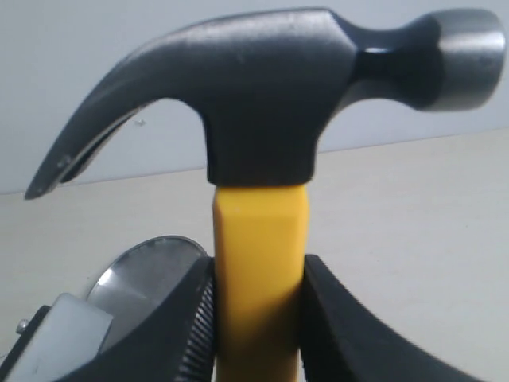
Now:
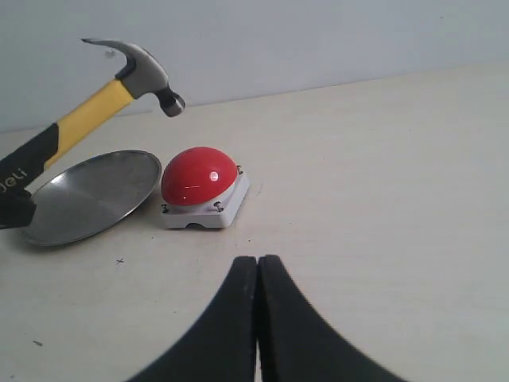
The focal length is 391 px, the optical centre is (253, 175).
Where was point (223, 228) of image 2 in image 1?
hidden
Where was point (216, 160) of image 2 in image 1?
hidden
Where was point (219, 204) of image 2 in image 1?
hidden
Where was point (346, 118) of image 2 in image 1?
[391, 198]
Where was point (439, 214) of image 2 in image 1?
out of view
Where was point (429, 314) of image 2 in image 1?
out of view
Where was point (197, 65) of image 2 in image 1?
hidden
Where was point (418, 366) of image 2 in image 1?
out of view
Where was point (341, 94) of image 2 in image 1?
[380, 160]
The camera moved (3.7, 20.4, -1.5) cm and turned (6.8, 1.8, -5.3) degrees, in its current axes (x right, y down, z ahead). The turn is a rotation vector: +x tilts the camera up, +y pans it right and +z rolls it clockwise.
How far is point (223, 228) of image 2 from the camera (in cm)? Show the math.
In image 1: hidden, so can't triangulate
Estimated depth ≈ 44.6 cm
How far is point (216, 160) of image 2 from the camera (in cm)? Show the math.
In image 1: hidden, so can't triangulate
Estimated depth ≈ 45.2 cm
